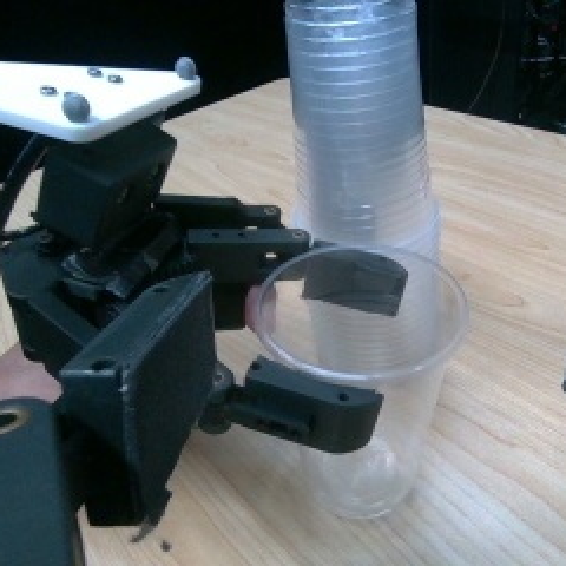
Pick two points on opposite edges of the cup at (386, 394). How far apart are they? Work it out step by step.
Real span ≈ 9.7 cm
Endpoints: (337, 246), (414, 477)
Apparent span = √((414 − 337)² + (477 − 246)²) = 243 px
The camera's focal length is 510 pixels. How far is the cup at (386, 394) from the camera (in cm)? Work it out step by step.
Distance from the camera = focal length × real span ÷ apparent span = 510 × 9.7 ÷ 243 = 20.4 cm
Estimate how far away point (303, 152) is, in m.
0.22
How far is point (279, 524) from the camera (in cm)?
21.9
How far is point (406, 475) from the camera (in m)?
0.20
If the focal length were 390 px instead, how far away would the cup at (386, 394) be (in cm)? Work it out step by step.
Distance from the camera = focal length × real span ÷ apparent span = 390 × 9.7 ÷ 243 = 15.6 cm
